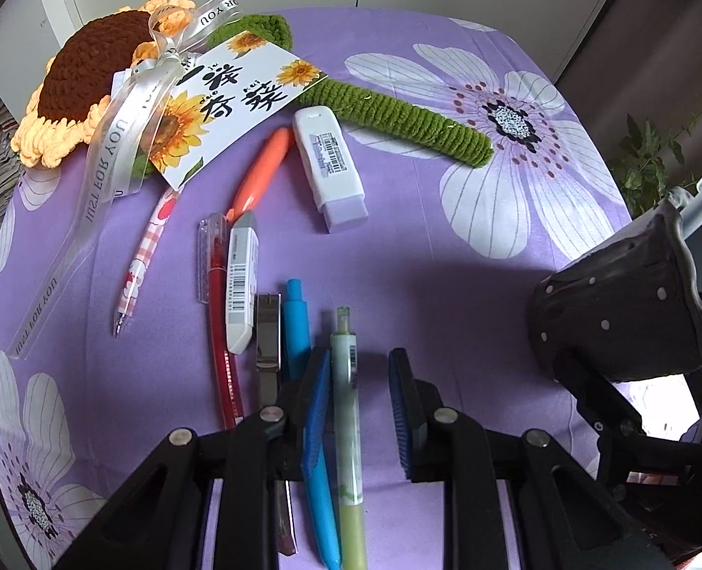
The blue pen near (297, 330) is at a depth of 12 cm.
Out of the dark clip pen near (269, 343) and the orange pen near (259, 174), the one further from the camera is the orange pen.
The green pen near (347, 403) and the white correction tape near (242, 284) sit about 6 cm from each other.
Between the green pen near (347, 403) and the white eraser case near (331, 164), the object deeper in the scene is the white eraser case.
